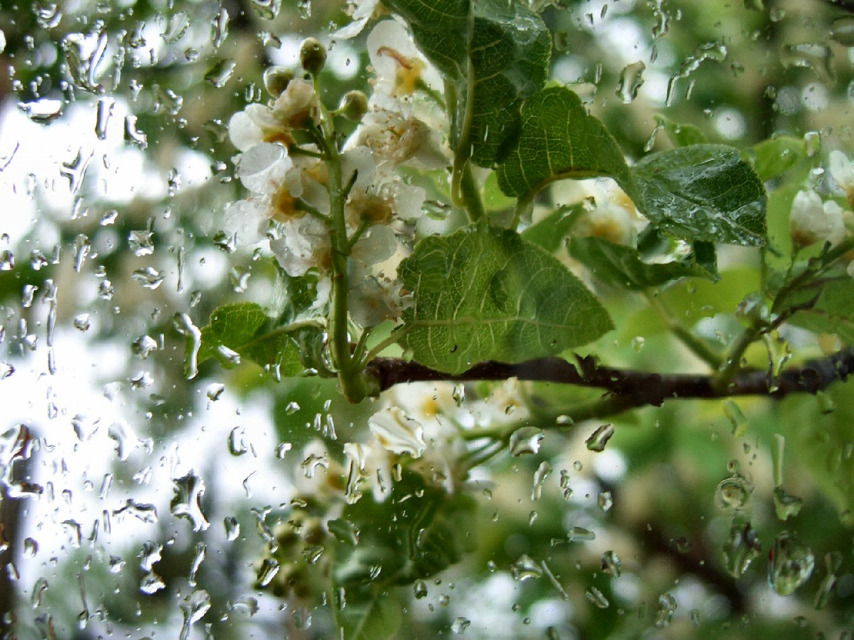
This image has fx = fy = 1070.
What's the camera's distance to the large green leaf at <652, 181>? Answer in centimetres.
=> That's 16.3 centimetres.
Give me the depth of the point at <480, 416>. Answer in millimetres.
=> Its depth is about 182 millimetres.
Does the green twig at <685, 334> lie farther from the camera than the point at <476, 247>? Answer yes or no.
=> Yes
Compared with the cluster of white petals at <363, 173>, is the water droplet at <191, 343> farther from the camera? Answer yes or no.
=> Yes
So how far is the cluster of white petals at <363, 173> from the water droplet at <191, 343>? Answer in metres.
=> Straight line: 0.048 metres.
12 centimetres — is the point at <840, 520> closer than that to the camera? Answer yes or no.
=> No
